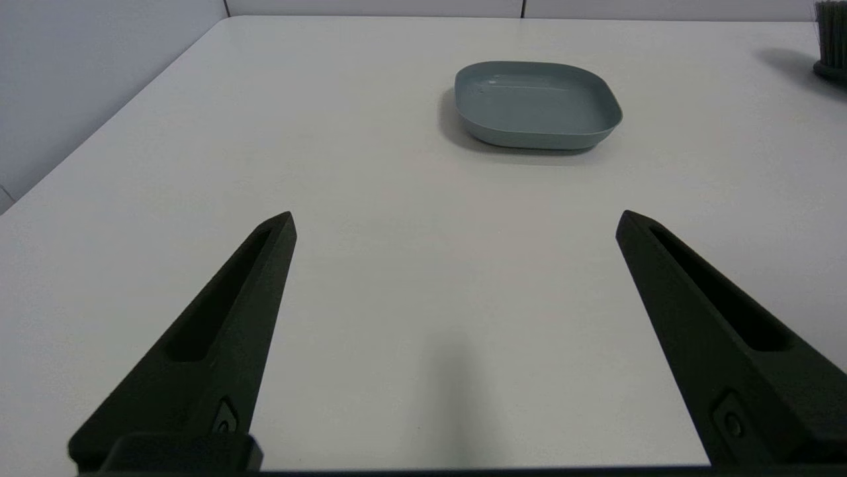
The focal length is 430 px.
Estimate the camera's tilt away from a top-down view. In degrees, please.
approximately 47 degrees
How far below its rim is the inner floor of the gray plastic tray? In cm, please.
approximately 1.8 cm
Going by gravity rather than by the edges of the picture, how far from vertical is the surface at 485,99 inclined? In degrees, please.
approximately 85 degrees
